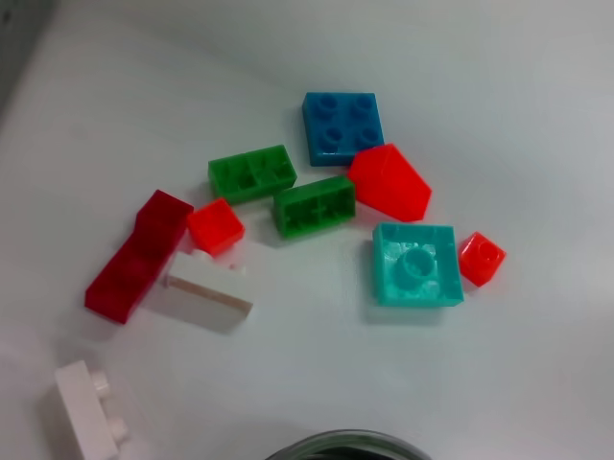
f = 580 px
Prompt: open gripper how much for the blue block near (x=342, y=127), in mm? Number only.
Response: 33

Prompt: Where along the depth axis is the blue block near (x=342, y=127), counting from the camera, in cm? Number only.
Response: 25

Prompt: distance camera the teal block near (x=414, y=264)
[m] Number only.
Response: 0.23

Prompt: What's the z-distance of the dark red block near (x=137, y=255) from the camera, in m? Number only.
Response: 0.21

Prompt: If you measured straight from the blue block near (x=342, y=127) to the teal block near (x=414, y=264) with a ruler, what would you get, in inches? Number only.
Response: 3

